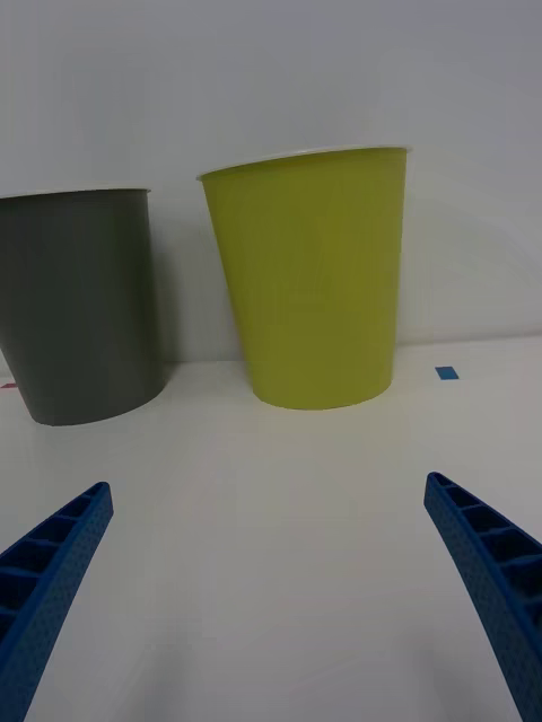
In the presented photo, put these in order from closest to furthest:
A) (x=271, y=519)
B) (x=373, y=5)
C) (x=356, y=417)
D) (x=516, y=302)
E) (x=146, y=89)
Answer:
(x=271, y=519) < (x=356, y=417) < (x=373, y=5) < (x=146, y=89) < (x=516, y=302)

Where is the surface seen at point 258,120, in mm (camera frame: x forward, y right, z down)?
(508, -13, -280)

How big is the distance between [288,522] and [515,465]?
17.0 cm

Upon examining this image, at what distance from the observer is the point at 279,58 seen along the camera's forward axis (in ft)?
1.58

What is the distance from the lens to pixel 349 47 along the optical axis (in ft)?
1.56

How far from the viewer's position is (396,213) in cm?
40.1

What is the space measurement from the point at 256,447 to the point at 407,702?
0.23 meters

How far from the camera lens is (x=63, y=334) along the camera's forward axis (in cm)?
43.2

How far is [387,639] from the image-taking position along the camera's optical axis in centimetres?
20.3

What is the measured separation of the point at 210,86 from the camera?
0.50m

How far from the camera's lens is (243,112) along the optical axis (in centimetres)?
50.6

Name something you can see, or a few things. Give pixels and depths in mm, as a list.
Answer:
- light green bin (311,283): 390 mm
- gray bin (79,306): 428 mm

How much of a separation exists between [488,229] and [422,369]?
7.63 inches

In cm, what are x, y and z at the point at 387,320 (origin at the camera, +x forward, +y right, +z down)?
(43.5, 11.6, -4.0)

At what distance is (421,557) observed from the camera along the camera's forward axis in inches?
9.67

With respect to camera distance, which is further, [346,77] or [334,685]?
[346,77]

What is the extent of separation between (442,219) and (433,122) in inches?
4.25

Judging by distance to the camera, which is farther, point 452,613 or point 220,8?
point 220,8
